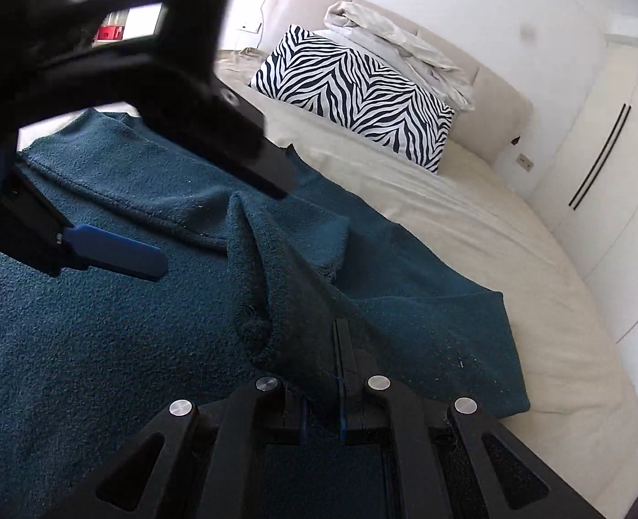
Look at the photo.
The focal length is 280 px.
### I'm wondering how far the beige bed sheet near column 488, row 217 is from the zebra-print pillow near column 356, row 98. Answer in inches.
16.6 in

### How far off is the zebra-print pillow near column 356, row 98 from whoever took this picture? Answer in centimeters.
61.8 cm

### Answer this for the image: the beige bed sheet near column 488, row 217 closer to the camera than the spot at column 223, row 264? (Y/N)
N

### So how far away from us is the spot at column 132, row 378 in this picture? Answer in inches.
3.4 in

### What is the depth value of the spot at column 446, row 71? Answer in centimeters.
71.4 cm

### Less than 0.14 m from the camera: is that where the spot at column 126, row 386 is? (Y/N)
Y

